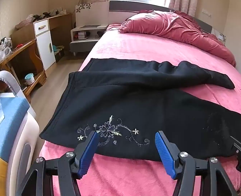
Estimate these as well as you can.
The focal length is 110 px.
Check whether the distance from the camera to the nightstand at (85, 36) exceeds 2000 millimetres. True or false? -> false
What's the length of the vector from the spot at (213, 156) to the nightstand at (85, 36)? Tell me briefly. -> About 1872 millimetres.
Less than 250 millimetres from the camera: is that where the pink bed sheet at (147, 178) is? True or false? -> true
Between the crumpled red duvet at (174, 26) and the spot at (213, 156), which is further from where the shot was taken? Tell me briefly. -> The crumpled red duvet at (174, 26).
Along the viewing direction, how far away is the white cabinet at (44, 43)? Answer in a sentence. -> The white cabinet at (44, 43) sits about 992 millimetres away.
